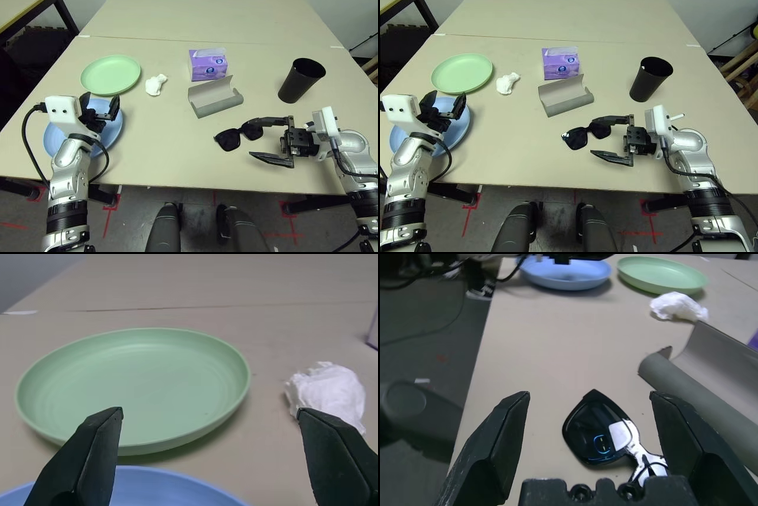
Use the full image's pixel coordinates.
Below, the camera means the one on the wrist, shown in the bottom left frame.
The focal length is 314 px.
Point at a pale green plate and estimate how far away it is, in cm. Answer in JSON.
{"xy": [133, 383], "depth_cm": 29.9}
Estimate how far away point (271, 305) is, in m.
0.518
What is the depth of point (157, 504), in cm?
17.2
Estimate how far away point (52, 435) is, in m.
0.213
